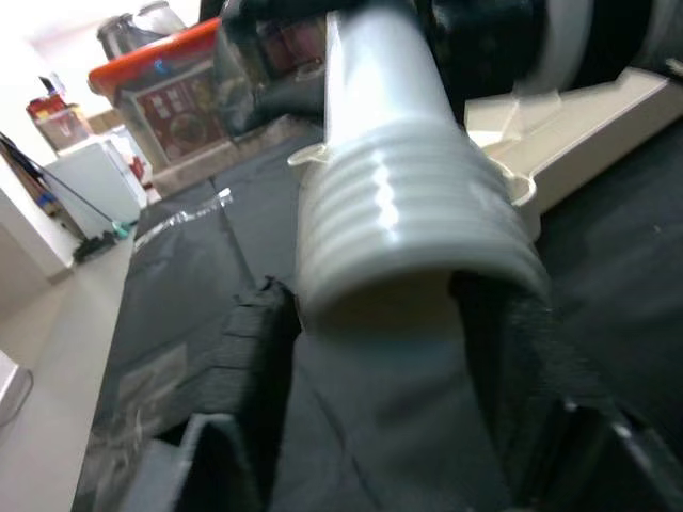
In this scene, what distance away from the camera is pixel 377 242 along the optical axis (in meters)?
0.084

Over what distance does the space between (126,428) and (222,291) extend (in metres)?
0.154

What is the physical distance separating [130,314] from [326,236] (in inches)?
16.75

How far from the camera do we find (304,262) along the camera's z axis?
9.8 centimetres

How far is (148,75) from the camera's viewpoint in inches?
43.57

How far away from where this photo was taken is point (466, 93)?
165mm

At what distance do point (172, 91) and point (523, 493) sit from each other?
4.138 feet

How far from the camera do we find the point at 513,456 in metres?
0.076

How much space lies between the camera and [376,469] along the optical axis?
0.665 feet

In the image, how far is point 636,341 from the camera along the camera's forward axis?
209 mm

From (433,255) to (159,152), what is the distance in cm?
125.7

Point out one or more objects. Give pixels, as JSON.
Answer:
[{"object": "ribs", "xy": [415, 214]}]

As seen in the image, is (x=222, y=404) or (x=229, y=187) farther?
(x=229, y=187)

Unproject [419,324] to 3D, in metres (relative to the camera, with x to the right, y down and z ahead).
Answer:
(0.019, 0.017, 0.112)

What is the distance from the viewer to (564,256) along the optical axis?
11.06 inches

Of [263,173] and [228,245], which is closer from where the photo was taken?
[228,245]

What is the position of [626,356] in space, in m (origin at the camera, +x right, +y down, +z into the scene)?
(0.132, 0.047, 0.204)

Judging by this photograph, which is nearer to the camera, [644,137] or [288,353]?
[288,353]
